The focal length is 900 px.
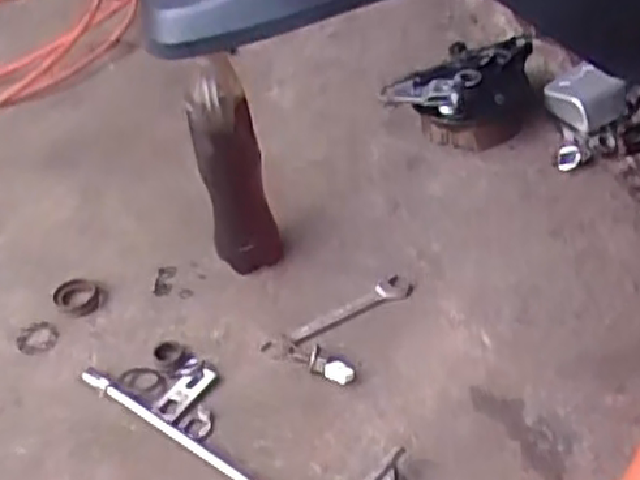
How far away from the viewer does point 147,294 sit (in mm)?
845

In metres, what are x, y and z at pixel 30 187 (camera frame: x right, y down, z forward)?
(-0.318, -0.058, 1.011)

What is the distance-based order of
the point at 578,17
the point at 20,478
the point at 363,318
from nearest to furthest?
the point at 578,17, the point at 20,478, the point at 363,318

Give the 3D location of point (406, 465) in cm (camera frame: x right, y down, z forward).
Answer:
(6.4, 16.6, 66.8)

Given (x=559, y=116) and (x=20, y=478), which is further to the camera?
(x=559, y=116)

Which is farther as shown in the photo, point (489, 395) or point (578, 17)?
point (489, 395)

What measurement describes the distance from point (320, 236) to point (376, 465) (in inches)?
10.01

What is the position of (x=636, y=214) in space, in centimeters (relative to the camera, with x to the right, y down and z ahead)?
(27.7, -2.2, 78.1)

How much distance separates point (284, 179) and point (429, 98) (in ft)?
0.524

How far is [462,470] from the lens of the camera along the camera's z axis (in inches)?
26.25

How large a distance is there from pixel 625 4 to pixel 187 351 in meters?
0.450

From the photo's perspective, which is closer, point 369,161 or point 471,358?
point 471,358

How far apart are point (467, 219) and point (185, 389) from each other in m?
0.296

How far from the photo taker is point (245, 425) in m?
0.720

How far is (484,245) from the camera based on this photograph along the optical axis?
0.796 meters

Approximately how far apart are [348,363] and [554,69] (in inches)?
14.54

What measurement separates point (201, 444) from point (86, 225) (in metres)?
0.320

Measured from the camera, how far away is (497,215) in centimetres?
82.2

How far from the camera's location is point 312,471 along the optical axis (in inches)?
26.94

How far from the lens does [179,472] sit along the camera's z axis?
687 mm

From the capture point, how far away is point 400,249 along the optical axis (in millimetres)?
827

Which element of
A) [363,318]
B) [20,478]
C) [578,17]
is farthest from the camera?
[363,318]

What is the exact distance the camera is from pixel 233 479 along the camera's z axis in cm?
67.5
